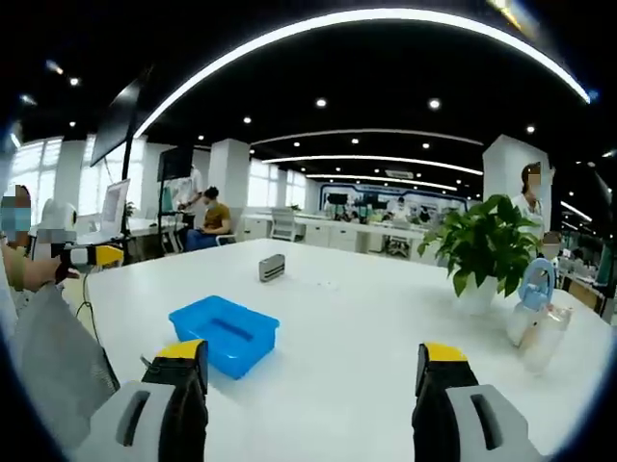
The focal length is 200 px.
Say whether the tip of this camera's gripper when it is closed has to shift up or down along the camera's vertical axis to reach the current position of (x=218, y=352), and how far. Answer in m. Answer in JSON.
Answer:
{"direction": "down", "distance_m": 0.082}

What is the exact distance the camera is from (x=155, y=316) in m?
0.332

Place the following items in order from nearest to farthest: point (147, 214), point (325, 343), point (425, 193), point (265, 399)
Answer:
1. point (265, 399)
2. point (325, 343)
3. point (147, 214)
4. point (425, 193)

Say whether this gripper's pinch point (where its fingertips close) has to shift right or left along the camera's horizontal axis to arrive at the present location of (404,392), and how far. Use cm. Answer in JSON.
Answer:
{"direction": "right", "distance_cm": 13.2}

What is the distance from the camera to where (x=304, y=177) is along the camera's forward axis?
17.417 ft

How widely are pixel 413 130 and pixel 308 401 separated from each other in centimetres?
377.3

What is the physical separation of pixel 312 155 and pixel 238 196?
207.5cm

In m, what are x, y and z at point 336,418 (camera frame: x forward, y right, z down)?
(0.183, 0.032, 0.212)

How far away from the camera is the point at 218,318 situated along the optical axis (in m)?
0.373

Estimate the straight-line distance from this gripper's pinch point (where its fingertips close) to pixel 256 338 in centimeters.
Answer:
17.2

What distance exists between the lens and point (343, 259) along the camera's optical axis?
0.978m

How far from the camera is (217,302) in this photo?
369mm

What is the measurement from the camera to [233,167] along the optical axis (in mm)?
3649

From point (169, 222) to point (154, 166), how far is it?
2.184 m

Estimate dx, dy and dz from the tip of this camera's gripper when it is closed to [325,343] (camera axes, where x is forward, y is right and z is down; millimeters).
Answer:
(222, 23, 118)

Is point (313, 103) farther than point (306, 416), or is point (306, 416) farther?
point (313, 103)

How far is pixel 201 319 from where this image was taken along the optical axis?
0.343 m

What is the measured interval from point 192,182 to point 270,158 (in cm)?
308.0

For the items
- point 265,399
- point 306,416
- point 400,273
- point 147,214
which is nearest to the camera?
point 306,416

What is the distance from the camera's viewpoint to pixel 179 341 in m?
0.283

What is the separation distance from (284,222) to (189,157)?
1781 millimetres

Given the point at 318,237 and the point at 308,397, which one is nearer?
the point at 308,397

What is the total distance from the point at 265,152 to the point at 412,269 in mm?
5007

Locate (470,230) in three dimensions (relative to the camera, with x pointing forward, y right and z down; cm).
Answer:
(37.5, 38.0, -3.7)

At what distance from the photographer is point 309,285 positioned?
2.061 ft

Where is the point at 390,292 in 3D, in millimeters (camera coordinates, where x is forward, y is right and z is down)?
(598, 252, 145)
